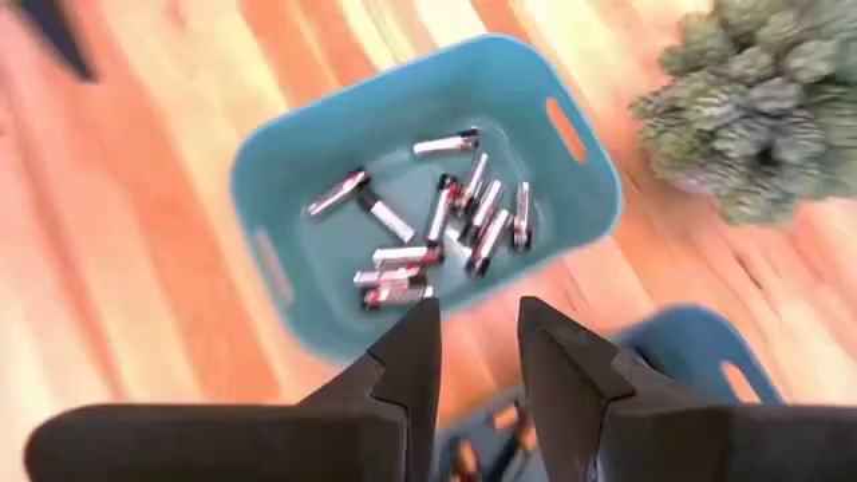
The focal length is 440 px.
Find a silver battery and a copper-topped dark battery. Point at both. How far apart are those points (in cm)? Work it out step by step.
Silver battery: at (459, 142), depth ≈ 32.4 cm
Copper-topped dark battery: at (489, 200), depth ≈ 32.1 cm
Gap across the image ≈ 4.8 cm
Depth gap = 32.4 − 32.1 = 0.3 cm
Distance = √(gap across the image² + depth gap²) = √(4.8² + 0.3²) = 4.8 cm
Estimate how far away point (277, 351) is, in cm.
29.6
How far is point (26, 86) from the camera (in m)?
0.330
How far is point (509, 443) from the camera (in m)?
0.285
